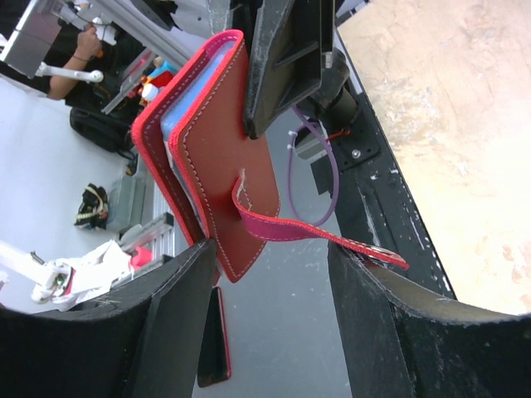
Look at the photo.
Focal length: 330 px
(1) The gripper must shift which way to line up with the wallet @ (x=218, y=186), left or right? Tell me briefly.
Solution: Looks like left.
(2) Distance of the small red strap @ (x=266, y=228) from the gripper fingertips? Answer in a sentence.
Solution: The fingertips are 1.7 centimeters from the small red strap @ (x=266, y=228).
